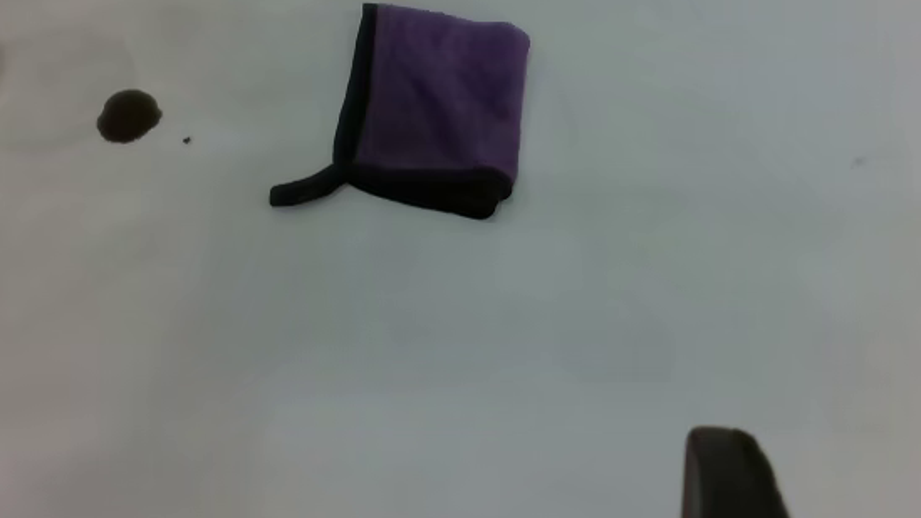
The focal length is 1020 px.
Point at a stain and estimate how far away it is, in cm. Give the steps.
Position in the image: (133, 113)
Endpoints: (100, 133), (152, 99)
Span in the image = sqrt((152 - 100)^2 + (133 - 99)^2) = 62 px
Real span: about 3.4 cm
Distance = focal length * real span / span in the image = 1020 * 3.4 / 62 = 55.9 cm
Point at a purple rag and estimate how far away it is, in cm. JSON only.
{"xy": [430, 118], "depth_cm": 57.2}
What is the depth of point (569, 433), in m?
0.488
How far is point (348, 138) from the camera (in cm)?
56.8
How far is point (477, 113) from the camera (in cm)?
57.1
